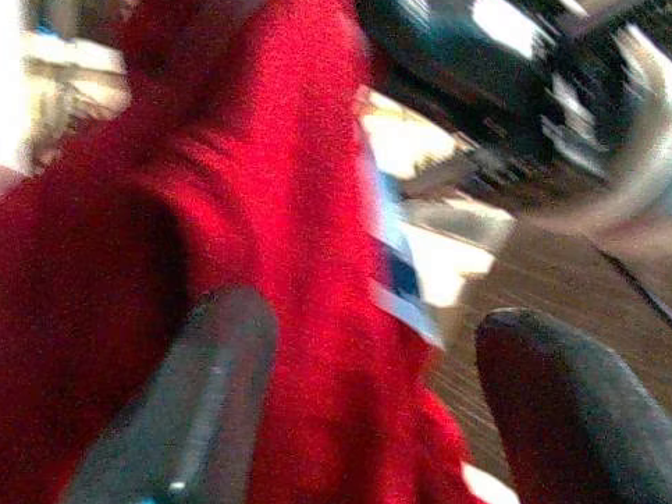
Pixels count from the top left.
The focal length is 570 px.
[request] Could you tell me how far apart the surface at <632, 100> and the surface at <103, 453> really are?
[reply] ~17.0cm
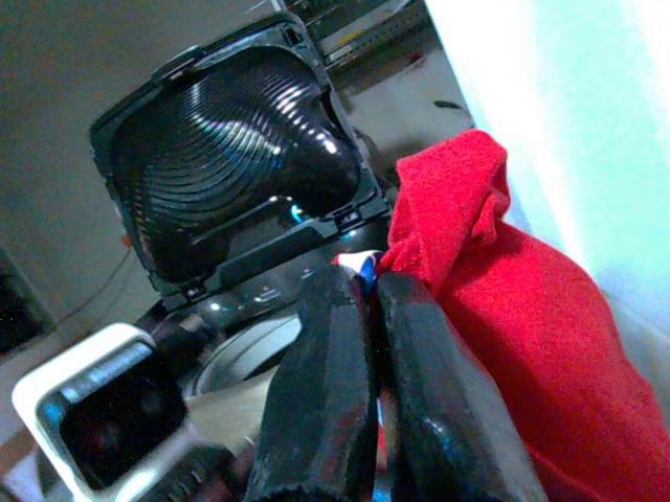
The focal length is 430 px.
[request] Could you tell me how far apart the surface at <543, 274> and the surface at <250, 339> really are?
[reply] ~85.3cm
